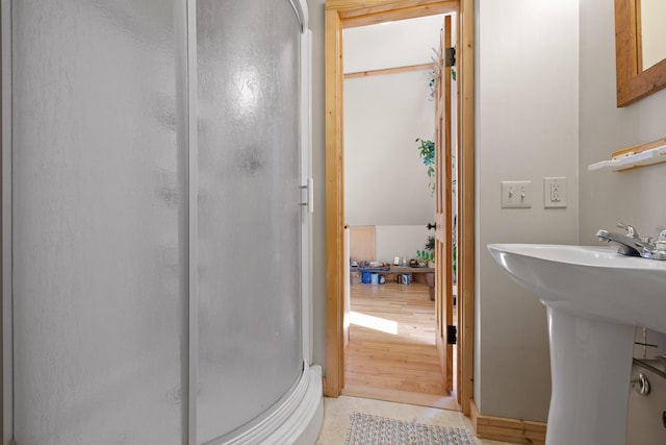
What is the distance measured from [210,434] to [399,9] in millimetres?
1907

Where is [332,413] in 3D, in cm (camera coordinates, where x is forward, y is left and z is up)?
(147, 0, -90)

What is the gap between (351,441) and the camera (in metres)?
1.27

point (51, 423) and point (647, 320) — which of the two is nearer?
point (647, 320)

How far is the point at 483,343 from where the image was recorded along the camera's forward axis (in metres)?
1.32

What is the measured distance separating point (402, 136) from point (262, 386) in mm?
3815

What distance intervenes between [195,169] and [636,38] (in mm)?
1370

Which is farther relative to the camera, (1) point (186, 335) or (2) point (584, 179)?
(2) point (584, 179)

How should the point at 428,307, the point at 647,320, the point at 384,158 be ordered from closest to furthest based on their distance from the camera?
the point at 647,320 → the point at 428,307 → the point at 384,158

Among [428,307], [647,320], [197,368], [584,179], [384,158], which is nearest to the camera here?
[647,320]

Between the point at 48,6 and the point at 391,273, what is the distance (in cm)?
399

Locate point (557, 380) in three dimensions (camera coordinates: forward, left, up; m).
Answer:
(0.84, -0.60, -0.43)

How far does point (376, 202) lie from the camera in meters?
4.48

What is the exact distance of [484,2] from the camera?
4.31 ft

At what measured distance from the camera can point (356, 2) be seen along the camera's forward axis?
155 centimetres

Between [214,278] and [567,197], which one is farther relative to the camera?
[567,197]

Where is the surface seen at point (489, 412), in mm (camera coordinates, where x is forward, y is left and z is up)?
(1306, -657, -794)

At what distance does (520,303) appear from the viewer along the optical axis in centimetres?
129

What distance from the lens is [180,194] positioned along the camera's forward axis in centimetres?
81

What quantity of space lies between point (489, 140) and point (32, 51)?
1.47 metres

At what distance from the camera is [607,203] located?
1092mm

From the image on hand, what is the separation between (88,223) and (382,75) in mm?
4135

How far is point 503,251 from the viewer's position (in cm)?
74
